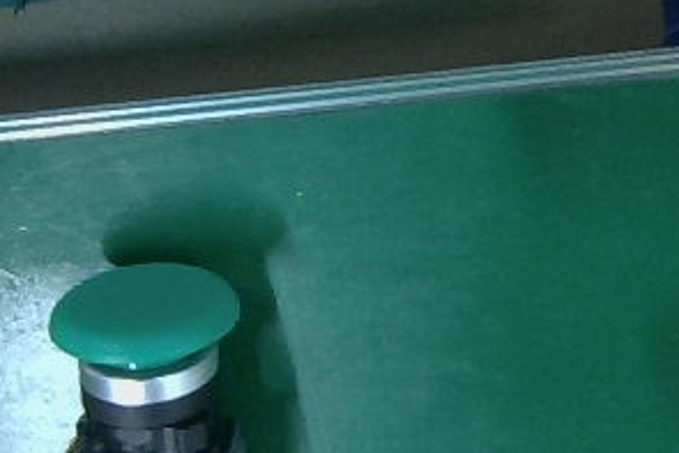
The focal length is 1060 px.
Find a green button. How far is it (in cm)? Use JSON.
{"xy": [143, 316], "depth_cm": 22.5}
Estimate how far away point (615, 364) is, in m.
0.245
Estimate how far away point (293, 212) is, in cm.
23.6
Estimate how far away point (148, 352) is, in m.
0.218
